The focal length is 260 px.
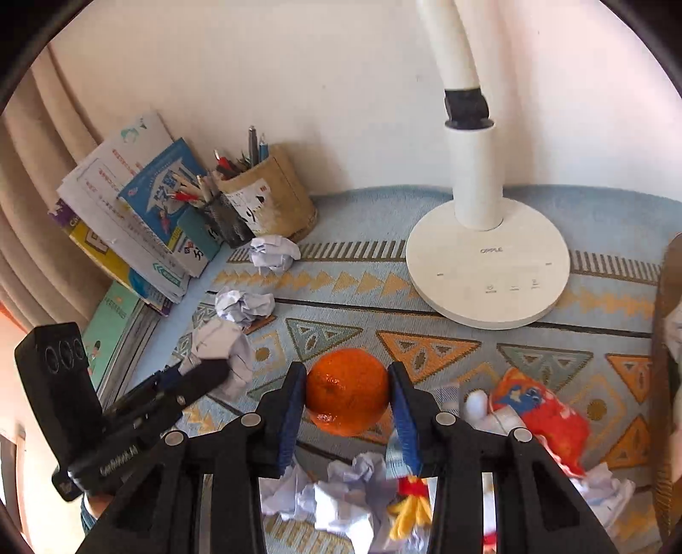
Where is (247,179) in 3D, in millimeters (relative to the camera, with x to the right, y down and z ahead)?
(-111, -140, 261)

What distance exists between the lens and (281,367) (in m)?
0.234

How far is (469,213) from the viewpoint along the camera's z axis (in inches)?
8.28

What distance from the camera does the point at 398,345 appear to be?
204mm

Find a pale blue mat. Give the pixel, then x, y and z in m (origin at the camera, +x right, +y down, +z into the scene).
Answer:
(427, 337), at (0.065, 0.028, 0.198)

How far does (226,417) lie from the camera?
0.222 meters

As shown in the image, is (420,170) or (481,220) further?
(420,170)

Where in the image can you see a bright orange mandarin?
(346, 390)

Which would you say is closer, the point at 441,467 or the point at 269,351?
the point at 441,467

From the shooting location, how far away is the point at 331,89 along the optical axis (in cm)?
21.6

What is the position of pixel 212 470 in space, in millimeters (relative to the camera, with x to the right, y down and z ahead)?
(-42, 53, 63)

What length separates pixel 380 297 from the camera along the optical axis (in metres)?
0.239

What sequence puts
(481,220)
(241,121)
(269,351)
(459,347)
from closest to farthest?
1. (459,347)
2. (481,220)
3. (269,351)
4. (241,121)

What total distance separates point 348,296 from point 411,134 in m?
0.191

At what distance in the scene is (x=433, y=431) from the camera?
0.074m

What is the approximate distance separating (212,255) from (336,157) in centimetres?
27.9

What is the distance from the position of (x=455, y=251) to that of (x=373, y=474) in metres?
0.187

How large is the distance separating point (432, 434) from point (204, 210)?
1.375 feet

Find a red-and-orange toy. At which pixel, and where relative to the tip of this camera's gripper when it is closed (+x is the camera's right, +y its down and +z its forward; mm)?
[541,417], offset (110, 29, -23)

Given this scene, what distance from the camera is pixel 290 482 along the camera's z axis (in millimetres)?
136
